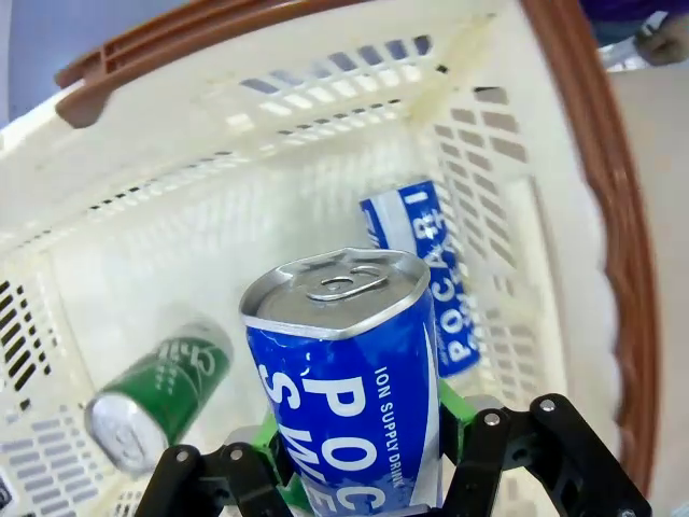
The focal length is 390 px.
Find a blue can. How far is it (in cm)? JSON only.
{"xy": [351, 377], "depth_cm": 9.2}
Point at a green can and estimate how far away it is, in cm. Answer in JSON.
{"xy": [162, 392], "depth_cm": 18.5}
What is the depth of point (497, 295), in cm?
21.1
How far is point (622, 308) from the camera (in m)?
0.093
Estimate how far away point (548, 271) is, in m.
0.143
